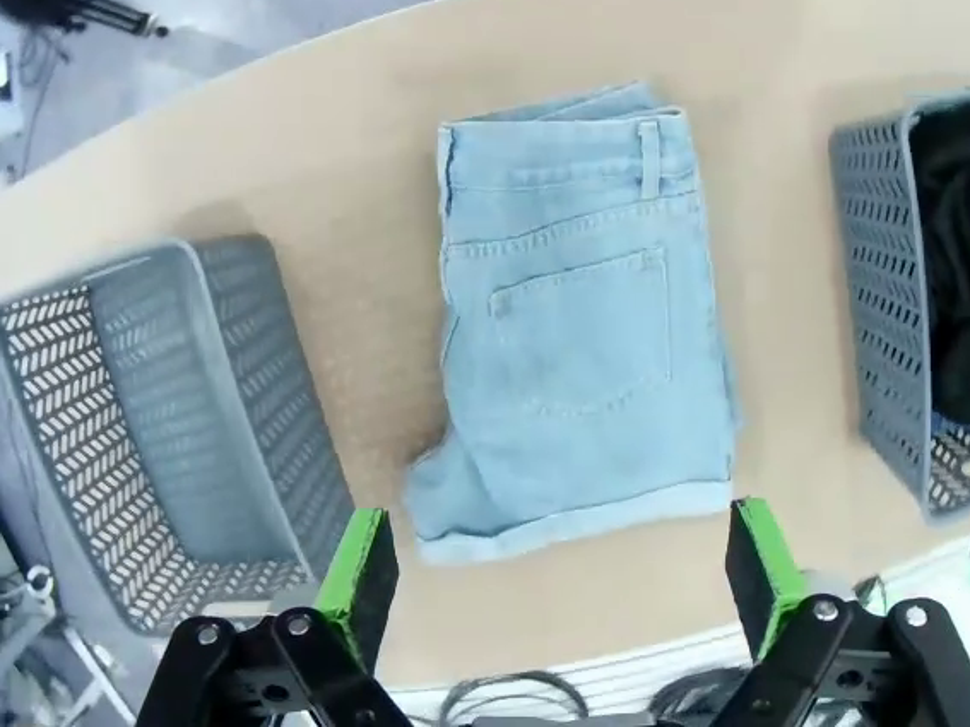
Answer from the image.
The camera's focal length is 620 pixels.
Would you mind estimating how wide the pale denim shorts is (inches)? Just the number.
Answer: 7.7
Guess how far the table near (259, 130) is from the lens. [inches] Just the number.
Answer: 16.8
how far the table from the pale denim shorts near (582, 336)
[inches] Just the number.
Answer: 11.5
